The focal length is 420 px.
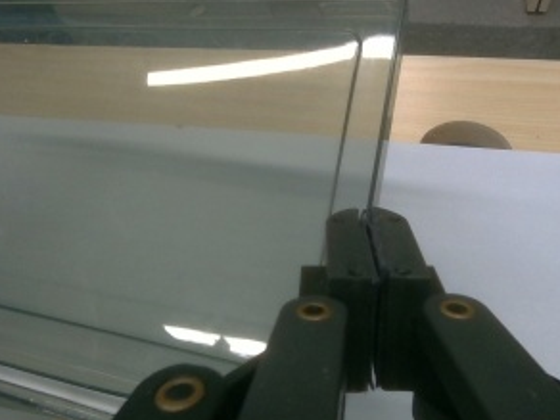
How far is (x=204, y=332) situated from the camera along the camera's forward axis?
0.499 ft

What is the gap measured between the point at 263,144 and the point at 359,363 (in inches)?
5.53

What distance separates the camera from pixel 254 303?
0.515 ft

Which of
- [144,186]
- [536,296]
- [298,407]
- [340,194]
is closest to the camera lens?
[298,407]

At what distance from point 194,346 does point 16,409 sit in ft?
0.202

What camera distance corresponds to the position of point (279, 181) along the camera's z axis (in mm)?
188

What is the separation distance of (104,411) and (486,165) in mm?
174

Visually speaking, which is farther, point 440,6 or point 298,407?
point 440,6

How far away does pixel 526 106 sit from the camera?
0.224 metres

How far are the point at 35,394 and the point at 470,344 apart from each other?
0.130m

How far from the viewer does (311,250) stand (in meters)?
0.166

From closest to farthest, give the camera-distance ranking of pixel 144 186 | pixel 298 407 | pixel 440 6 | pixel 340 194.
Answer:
pixel 298 407, pixel 340 194, pixel 144 186, pixel 440 6

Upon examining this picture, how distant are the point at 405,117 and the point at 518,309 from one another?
129 mm

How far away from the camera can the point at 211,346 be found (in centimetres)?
14.7

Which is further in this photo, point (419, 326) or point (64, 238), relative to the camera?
point (64, 238)

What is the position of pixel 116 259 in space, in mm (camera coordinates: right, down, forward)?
(-68, 21, 183)

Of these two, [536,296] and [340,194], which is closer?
[536,296]

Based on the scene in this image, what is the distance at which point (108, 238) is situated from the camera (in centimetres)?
19.0

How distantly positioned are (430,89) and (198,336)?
19.3 cm

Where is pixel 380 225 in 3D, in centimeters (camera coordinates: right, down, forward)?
(2.4, 0.4, 9.5)

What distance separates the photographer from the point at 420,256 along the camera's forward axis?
0.081m

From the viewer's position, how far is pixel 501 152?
0.606 feet

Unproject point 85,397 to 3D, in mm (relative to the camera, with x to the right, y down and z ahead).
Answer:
(-57, 56, 129)
